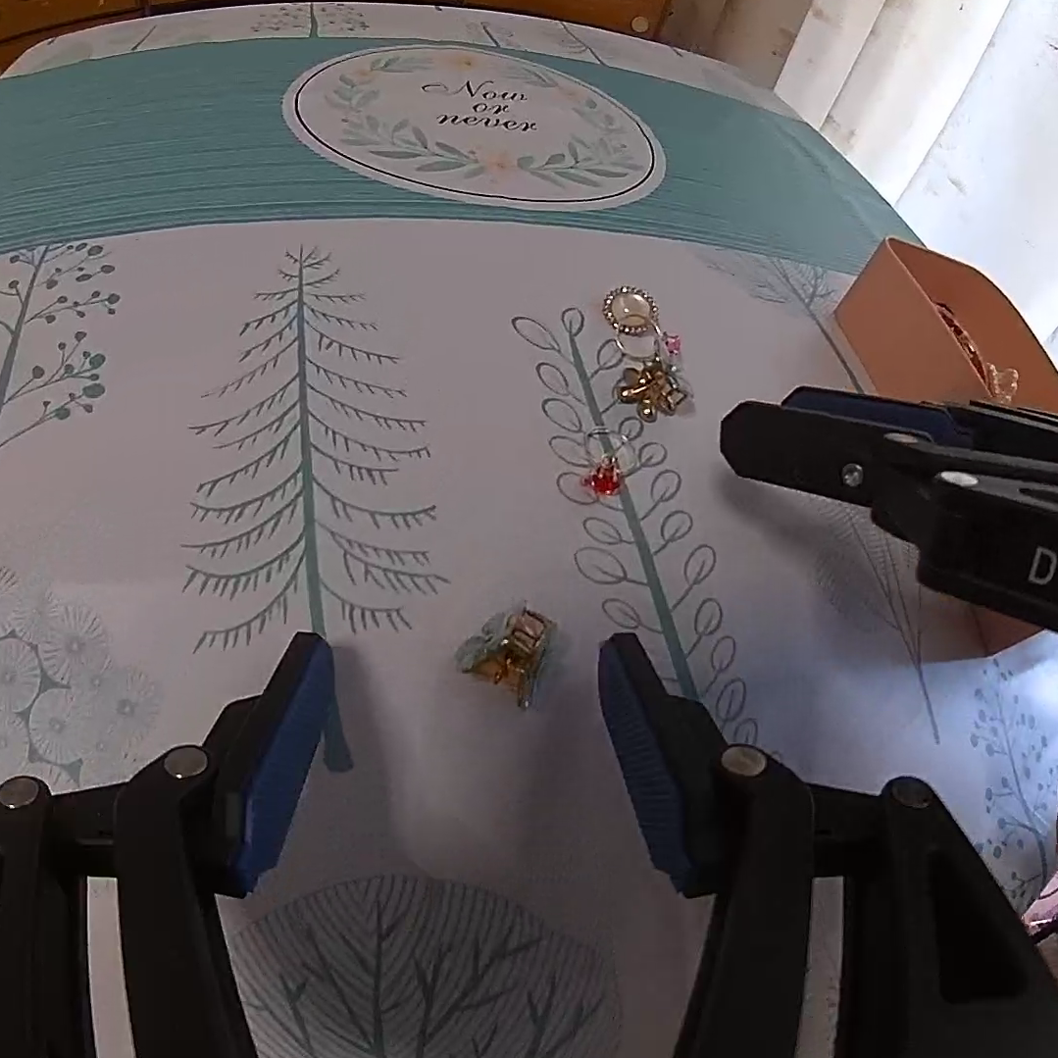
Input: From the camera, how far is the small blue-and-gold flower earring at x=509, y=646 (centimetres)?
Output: approximately 13.1 centimetres
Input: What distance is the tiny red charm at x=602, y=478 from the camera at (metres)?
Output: approximately 0.162 metres
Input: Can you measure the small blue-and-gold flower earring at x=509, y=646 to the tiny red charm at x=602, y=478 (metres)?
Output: approximately 0.056 metres
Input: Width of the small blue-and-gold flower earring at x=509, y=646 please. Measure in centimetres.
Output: approximately 1.6 centimetres
